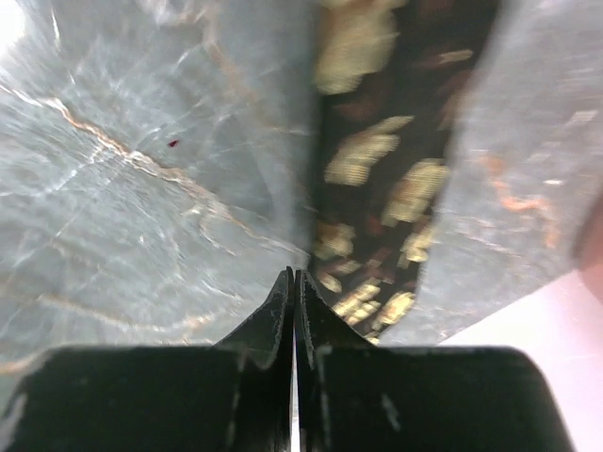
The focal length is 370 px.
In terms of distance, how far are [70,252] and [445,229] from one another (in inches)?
7.15

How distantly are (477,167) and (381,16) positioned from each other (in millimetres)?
100

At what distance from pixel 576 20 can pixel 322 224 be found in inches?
4.80

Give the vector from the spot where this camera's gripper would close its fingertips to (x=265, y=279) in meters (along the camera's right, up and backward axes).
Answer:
(-0.015, -0.005, -0.029)

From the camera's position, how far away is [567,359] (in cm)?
34.7

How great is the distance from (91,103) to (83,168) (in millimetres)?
21

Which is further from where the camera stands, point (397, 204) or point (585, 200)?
point (585, 200)

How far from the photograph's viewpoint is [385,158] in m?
0.15

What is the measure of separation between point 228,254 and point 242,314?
0.164ft

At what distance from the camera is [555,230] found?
0.27m

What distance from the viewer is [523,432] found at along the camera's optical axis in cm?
3.0

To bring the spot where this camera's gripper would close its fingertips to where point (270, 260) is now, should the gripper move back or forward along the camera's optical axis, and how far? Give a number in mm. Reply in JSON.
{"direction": "forward", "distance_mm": 20}

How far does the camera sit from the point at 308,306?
10.3cm

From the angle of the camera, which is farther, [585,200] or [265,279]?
[585,200]

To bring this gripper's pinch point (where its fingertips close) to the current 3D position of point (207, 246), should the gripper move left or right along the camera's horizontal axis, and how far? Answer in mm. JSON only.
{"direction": "left", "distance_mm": 35}

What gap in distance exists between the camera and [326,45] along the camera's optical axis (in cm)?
10.7

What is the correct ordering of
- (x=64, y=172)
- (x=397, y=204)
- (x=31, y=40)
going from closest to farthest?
(x=31, y=40)
(x=64, y=172)
(x=397, y=204)

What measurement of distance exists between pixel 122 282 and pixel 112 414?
0.413 feet

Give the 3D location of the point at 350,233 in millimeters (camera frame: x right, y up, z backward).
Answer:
(23, -3, -171)

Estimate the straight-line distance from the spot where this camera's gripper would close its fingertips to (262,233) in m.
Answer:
0.02

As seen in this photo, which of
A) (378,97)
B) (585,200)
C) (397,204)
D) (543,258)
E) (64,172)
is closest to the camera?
(64,172)

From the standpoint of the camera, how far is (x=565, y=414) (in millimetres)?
325

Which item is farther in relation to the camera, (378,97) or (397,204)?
(397,204)

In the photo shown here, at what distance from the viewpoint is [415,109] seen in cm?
13.5

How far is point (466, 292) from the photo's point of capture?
0.954 feet

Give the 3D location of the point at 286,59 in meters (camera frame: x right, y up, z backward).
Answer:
(-0.004, 0.048, -0.106)

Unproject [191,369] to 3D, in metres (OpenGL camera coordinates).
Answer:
(-0.010, -0.013, -0.033)
